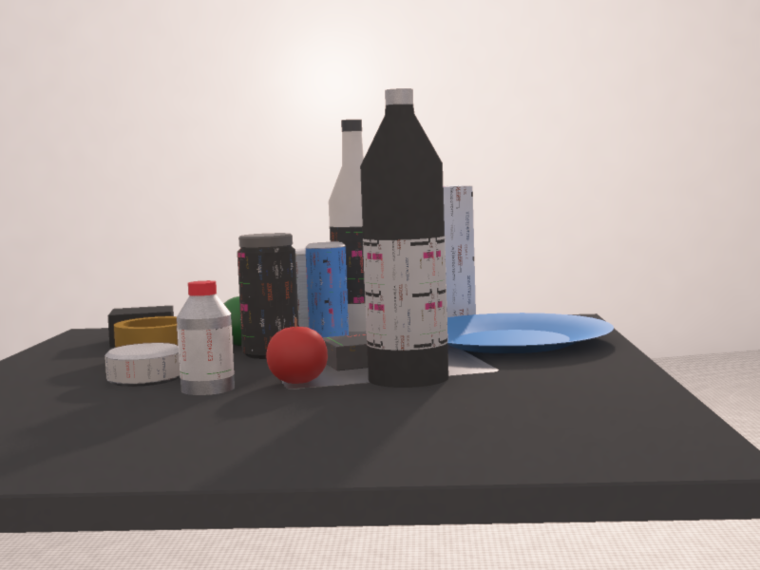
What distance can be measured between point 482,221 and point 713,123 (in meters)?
1.398

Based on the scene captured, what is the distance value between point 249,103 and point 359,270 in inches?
138.16

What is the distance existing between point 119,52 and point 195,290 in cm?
385.9

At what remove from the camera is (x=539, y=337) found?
1.276 meters

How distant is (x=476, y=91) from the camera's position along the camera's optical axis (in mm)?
4976

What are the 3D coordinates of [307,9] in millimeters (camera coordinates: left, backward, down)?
(352, -4754, -1332)

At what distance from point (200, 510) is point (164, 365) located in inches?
15.74

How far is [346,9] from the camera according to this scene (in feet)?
15.728

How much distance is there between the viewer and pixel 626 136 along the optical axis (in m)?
5.176

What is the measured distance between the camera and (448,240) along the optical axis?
4.524 feet

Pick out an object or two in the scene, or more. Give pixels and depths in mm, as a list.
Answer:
- jar (266, 289): 1203 mm
- bottle (205, 342): 1026 mm

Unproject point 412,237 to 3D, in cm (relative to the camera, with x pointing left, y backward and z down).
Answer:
(-3.4, -101.2, -4.9)

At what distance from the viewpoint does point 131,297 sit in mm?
4719

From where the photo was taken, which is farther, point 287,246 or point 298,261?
point 298,261

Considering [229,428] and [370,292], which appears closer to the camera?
[229,428]

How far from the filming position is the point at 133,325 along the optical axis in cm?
126.0

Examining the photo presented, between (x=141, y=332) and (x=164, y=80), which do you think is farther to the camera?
(x=164, y=80)

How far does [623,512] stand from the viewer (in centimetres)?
70.2
